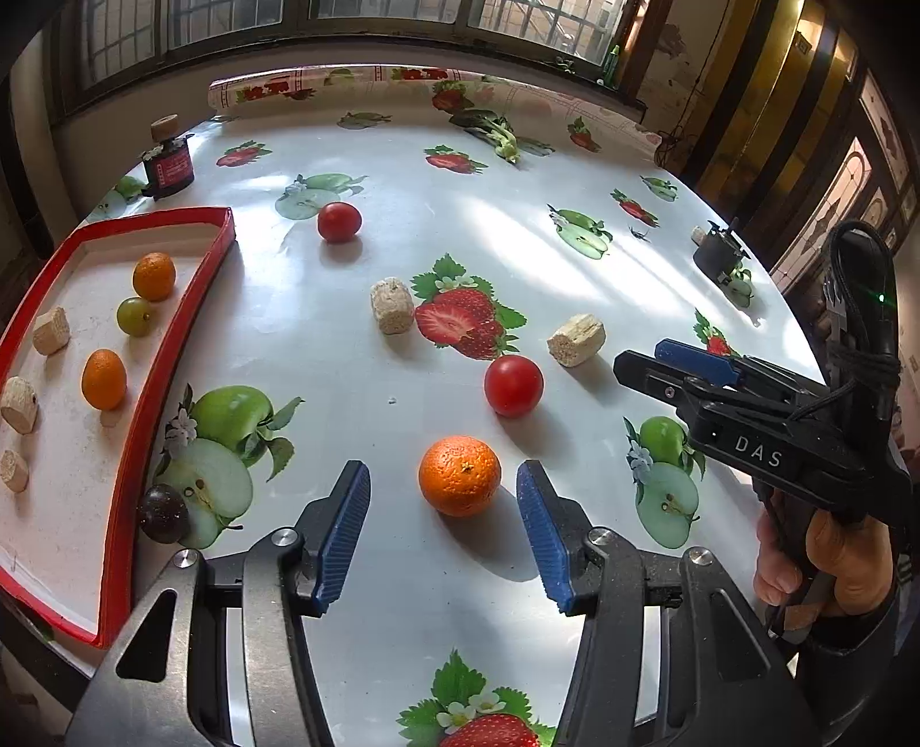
1. Shifting the green fruit at 662,436 which way, left or right in the camera view, would widen the horizontal gap between it and the small dark purple round fruit at 164,512?
right
2. Which way does the orange at 458,473 slide in the picture if it's pulled away from the small dark purple round fruit at 164,512, right or left?
right
3. If a depth cutoff kept only the closer of the green fruit at 662,436 and the orange at 458,473, would the green fruit at 662,436 be cut out?
yes
4. If a depth cutoff kept only the closer of the orange at 458,473 and the green fruit at 662,436, would the orange at 458,473 be kept?
yes
5. Measuring sideways from the green fruit at 662,436, which edge of the frame, left or right, could a ruler reach in the shortest distance?
right
